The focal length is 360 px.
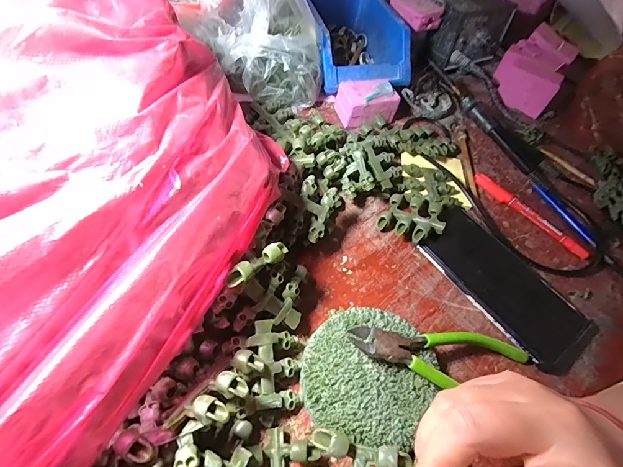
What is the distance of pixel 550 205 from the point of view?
0.416m

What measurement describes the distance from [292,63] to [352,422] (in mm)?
376

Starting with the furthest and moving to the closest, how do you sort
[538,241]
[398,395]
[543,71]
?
[543,71] > [538,241] > [398,395]

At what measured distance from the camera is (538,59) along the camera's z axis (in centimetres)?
51.6

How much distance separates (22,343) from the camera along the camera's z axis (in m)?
0.155

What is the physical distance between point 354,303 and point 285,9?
36.4cm

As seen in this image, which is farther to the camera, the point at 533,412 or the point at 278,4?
the point at 278,4

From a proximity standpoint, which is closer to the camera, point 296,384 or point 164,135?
point 164,135

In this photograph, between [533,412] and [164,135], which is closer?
[533,412]

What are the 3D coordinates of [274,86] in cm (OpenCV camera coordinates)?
(-4.5, -17.8, 43.2)

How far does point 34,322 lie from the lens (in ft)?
0.521

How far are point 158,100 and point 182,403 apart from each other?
18.6cm

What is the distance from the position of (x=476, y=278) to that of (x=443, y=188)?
0.109m

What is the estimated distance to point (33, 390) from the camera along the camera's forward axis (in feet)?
0.492

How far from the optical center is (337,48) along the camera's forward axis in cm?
50.4

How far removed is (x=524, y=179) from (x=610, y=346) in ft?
0.655

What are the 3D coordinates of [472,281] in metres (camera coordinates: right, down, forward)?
(0.152, 0.045, 0.336)

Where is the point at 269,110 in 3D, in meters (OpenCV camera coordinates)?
(-0.051, -0.149, 0.431)

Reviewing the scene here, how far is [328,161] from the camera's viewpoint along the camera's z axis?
1.211 ft

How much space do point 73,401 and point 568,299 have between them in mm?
406

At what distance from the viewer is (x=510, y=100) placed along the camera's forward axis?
541 millimetres

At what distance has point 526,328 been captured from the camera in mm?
314

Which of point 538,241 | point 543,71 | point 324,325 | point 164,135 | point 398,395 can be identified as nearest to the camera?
point 164,135
